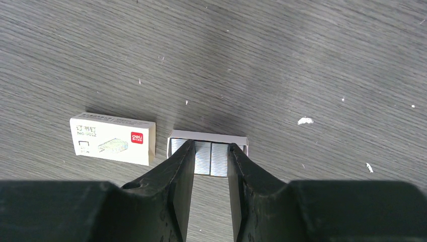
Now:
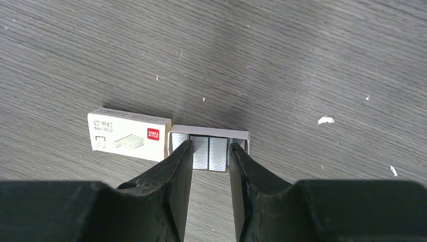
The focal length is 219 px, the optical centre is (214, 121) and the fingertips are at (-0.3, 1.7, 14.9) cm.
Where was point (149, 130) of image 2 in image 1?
[133, 134]
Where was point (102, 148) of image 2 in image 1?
[86, 153]
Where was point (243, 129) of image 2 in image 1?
[228, 131]
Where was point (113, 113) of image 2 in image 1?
[96, 117]
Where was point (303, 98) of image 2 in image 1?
[283, 100]
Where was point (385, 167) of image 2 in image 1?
[362, 164]
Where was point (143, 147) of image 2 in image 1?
[127, 151]
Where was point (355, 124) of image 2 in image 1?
[332, 124]
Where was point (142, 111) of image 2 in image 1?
[126, 115]
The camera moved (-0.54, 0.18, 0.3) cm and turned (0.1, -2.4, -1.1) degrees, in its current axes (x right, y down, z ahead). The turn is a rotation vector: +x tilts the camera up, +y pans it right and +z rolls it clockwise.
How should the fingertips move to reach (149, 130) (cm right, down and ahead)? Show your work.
In image 1: (133, 134)
Lens distortion: small
Without the rotation = (133, 134) rotated by (-0.1, 2.4, 1.1) degrees = (143, 133)
Shift in x = 143 − 149 = -6 px, too small to triangulate
Estimated depth ≈ 14.7 cm
Right of the camera = (x − centre x) × depth / focal length = (149 − 214) × 14.7 / 219 = -4.4 cm
Down from the camera = (y − centre y) × depth / focal length = (130 − 121) × 14.7 / 219 = 0.6 cm
From the fingertips = (right, down, depth) − fingertips = (-4.4, 0.6, 14.7) − (-0.3, 1.7, 14.9) = (-4.1, -1.1, -0.2) cm
Between the fingers? maybe
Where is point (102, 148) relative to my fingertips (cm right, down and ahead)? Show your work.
In image 1: (86, 153)
Lens distortion: small
Without the rotation = (86, 153) rotated by (-0.1, 2.4, 1.1) degrees = (97, 150)
Shift in x = 97 − 102 = -5 px, too small to triangulate
Estimated depth ≈ 15.8 cm
Right of the camera = (x − centre x) × depth / focal length = (102 − 214) × 15.8 / 219 = -8.1 cm
Down from the camera = (y − centre y) × depth / focal length = (148 − 121) × 15.8 / 219 = 1.9 cm
From the fingertips = (right, down, depth) − fingertips = (-8.1, 1.9, 15.8) − (-0.3, 1.7, 14.9) = (-7.8, 0.2, 0.9) cm
Between the fingers? no
